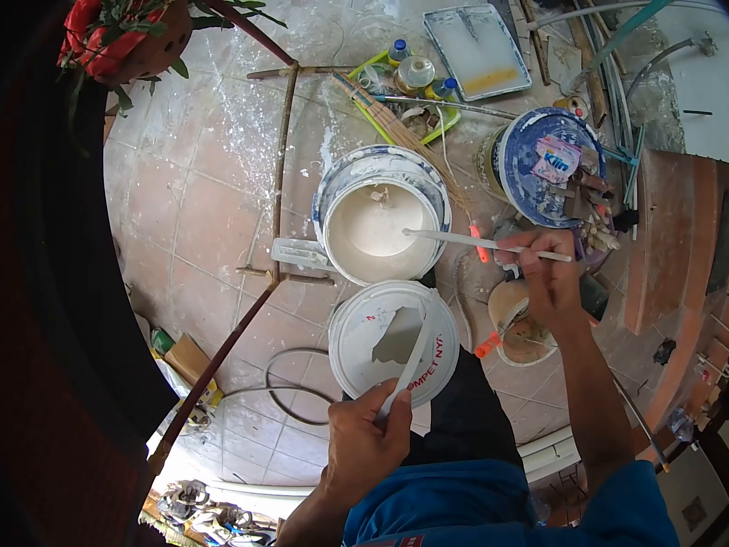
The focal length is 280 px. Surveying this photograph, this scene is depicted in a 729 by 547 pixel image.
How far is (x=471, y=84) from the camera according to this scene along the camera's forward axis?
700 millimetres

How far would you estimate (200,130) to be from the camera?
2.847ft

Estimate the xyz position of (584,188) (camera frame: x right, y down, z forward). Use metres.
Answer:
(0.499, -0.204, 0.475)

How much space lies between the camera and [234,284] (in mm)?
1098

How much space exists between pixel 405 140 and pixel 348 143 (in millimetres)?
213

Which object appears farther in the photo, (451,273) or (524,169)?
(451,273)

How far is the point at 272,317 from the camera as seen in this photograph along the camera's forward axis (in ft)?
3.797

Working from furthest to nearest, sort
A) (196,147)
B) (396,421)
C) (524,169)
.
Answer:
1. (196,147)
2. (524,169)
3. (396,421)

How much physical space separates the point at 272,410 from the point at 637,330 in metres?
2.075

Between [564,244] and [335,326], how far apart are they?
281 millimetres

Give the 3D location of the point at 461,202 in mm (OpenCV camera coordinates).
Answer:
(315, -236, 864)

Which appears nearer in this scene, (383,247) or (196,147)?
(383,247)

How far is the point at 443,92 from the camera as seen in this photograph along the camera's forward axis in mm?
675

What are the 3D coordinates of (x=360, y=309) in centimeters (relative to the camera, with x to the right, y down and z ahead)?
(-0.5, 4.6, 35.8)

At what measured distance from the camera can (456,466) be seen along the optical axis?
0.398m

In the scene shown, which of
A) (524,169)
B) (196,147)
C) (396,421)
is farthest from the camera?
(196,147)

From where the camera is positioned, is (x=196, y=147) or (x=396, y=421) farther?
(x=196, y=147)

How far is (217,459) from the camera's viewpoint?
1.877 m

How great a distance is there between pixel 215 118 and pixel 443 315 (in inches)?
42.24

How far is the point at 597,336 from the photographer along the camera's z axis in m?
1.086

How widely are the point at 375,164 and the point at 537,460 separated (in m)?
2.246

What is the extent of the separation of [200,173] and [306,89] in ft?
1.717

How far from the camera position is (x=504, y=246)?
0.271 m
